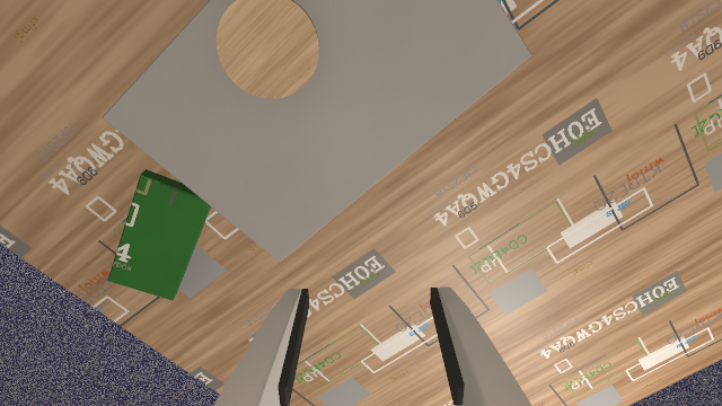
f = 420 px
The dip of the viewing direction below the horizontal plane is 63 degrees.
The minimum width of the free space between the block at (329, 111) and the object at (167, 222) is 2.3 centimetres.
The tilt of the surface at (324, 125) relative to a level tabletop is 0 degrees.
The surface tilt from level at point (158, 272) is 0 degrees.
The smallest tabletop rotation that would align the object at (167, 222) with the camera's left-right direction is 63 degrees.
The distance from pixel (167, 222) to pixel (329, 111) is 13.3 centimetres.
